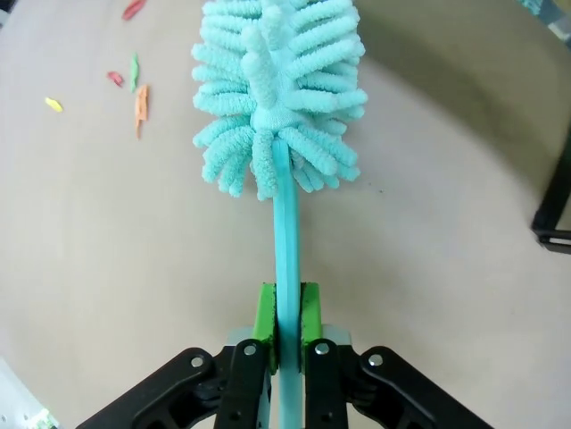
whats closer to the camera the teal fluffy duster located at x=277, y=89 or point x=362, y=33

the teal fluffy duster located at x=277, y=89

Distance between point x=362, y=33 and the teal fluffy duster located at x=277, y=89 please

~13 cm

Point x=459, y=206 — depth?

~19 cm

